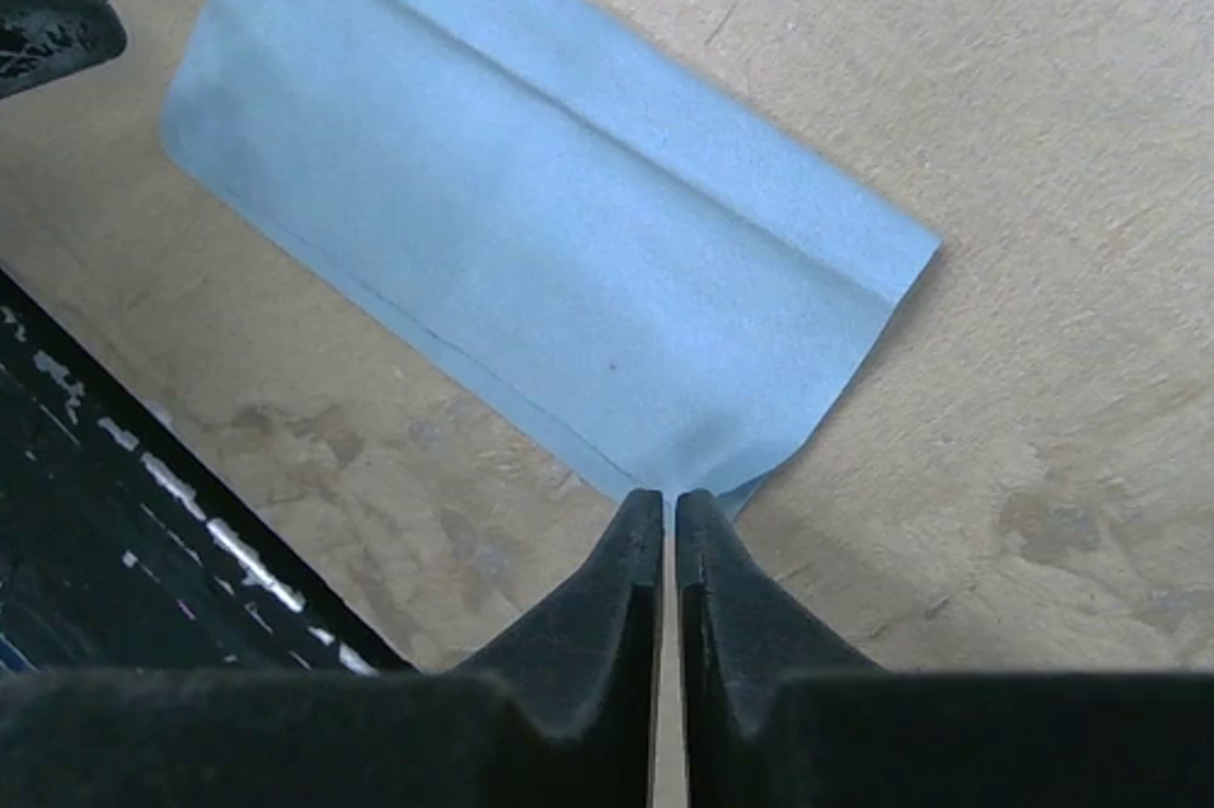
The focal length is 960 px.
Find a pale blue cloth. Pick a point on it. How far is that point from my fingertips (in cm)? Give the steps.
Where the fingertips would meet: pixel (669, 509), depth ~ 15.0 cm
Pale blue cloth: pixel (615, 251), depth ~ 16.6 cm
Forward = object depth - fingertip depth = 16.6 - 15.0 = 1.6 cm
Right of the fingertips ~ -0.9 cm
Down from the fingertips ~ -4.3 cm
Total distance = sqrt(forward**2 + right**2 + down**2) = sqrt(1.6**2 + (-0.9)**2 + (-4.3)**2) = 4.7 cm
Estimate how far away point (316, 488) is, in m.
0.188
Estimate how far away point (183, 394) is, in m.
0.193
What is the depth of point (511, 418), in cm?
17.6
